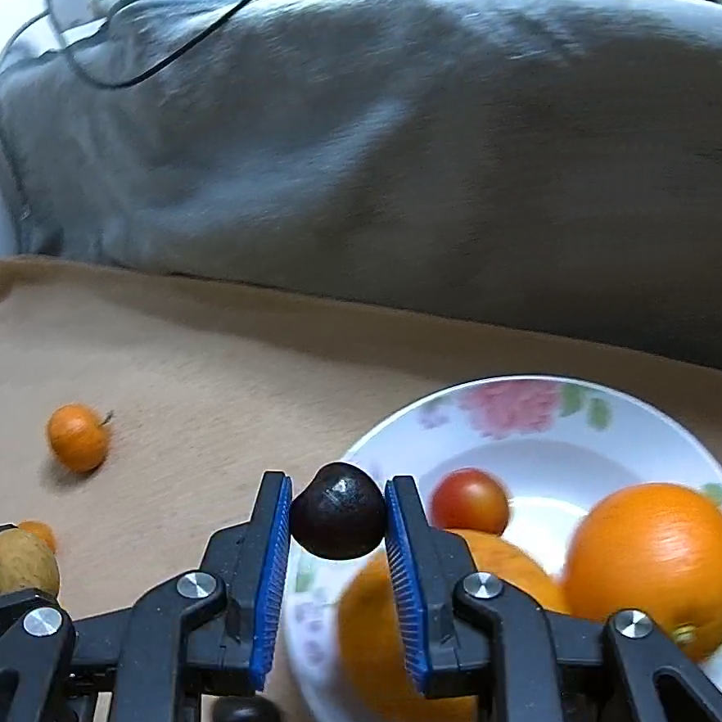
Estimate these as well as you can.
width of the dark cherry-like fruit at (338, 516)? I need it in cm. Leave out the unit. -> 2.2
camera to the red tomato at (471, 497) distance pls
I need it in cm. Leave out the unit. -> 17.7
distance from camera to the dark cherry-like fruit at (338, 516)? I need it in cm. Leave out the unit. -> 11.1
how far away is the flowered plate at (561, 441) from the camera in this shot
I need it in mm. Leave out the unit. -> 201
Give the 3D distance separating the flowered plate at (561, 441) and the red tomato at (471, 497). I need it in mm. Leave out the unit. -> 56
